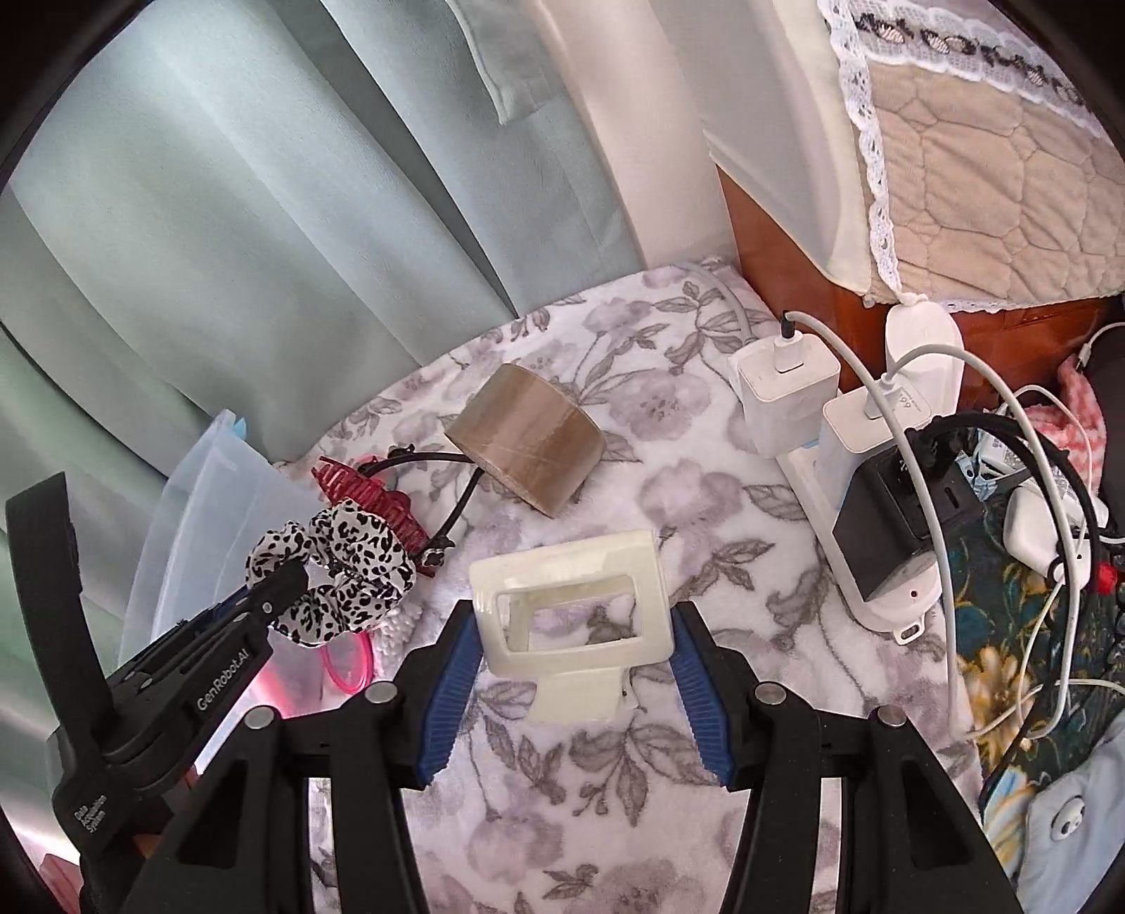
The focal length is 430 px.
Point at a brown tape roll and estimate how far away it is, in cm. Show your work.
Location: (521, 429)
Edge pixels: (476, 394), (583, 479)
Size in the image = sqrt((583 - 476)^2 + (479 - 394)^2) = 137 px
True size ≈ 7.8 cm
Distance from the camera = focal length * true size / size in the image = 430 * 7.8 / 137 = 24.5 cm
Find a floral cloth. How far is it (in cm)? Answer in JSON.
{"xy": [611, 817], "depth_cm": 17.1}
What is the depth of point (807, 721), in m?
0.064
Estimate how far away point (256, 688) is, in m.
0.232
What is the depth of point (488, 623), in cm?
11.2
